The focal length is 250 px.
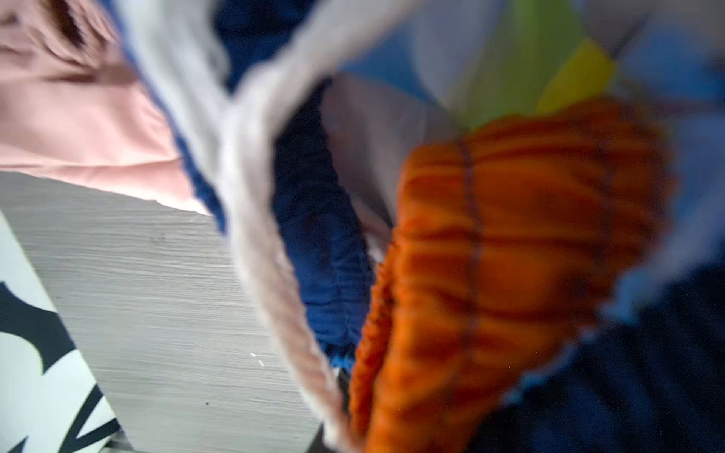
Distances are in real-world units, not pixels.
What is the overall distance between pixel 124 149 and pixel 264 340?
0.173 meters

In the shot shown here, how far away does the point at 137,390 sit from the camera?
28.7 cm

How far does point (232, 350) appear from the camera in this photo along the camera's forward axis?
0.801 ft

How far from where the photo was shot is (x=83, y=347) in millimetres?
276

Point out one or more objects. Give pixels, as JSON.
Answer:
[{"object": "rainbow-striped shorts", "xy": [510, 255]}]

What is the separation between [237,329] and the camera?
0.234m

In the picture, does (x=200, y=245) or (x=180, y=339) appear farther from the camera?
(x=180, y=339)

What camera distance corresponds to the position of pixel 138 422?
309 millimetres

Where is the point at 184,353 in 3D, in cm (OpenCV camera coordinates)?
(-18.9, 12.9, 25.6)

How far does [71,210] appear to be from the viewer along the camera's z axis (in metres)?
0.215

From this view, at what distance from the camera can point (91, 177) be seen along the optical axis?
0.158m

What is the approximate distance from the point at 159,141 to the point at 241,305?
0.139 m

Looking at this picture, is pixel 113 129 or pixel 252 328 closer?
pixel 113 129

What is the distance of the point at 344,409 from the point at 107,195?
0.241m

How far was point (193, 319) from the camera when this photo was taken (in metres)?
0.238

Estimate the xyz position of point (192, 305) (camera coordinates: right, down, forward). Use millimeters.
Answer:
(-164, 75, 232)

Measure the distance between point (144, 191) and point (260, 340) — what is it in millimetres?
148

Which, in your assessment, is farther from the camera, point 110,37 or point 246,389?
point 246,389
